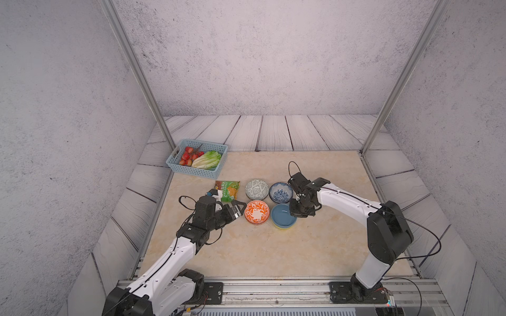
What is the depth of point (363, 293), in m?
0.655
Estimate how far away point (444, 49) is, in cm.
72.8
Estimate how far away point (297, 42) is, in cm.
82.1
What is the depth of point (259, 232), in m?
0.905
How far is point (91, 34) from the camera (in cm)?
65.5
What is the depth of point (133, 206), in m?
0.851
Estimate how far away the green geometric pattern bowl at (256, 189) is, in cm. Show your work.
Edges: (246, 184), (267, 194)
True size ≈ 11.5 cm
Size in the image = √((267 - 246)² + (194 - 184)²) = 23 px
Focal length ≈ 200 px
Depth = focal length × true size / size in the image = 200 × 11.5 / 23 = 100.0 cm
